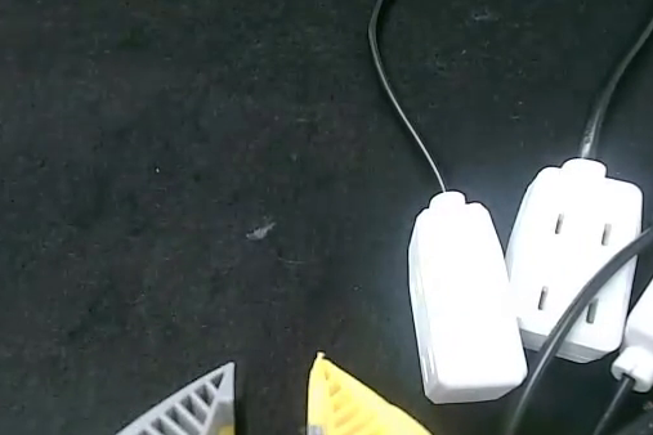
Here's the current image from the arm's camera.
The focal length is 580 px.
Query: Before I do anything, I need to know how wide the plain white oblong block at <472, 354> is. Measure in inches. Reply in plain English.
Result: The width of the plain white oblong block at <472, 354> is 0.9 inches.
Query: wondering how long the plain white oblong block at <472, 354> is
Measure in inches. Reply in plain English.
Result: The true length of the plain white oblong block at <472, 354>, not its pixel size, is 2.1 inches.
